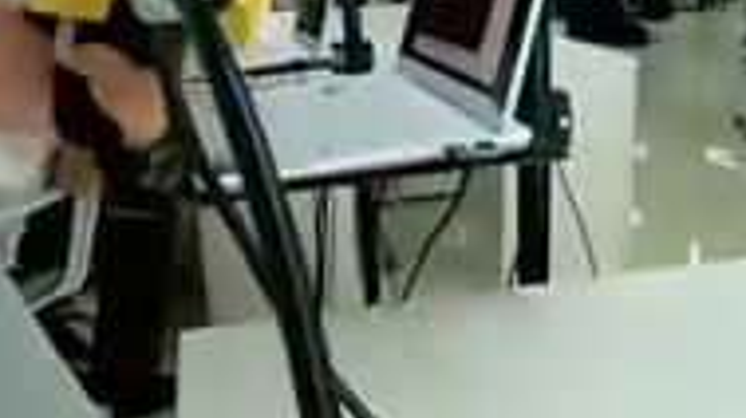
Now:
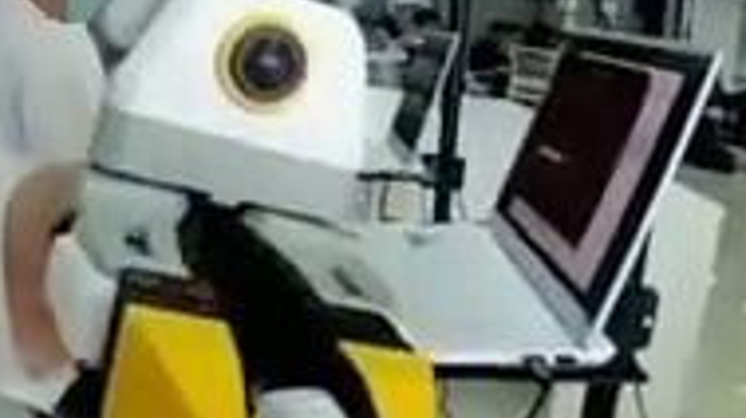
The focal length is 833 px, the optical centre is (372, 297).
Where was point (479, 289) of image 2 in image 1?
[396, 114]
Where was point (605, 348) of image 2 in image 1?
[522, 132]
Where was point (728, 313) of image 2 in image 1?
[660, 180]
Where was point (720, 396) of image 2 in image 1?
[667, 250]
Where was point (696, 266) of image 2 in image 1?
[618, 119]
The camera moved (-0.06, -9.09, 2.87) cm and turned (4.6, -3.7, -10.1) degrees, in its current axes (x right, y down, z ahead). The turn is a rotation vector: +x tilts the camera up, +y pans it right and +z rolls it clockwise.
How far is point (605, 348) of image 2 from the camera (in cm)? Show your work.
Same point in image 1: (522, 132)
Lens distortion: too large to triangulate
Estimated depth ≈ 61.7 cm
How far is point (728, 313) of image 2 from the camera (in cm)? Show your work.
Same point in image 1: (660, 180)
Lens distortion: too large to triangulate
Estimated depth ≈ 363.1 cm
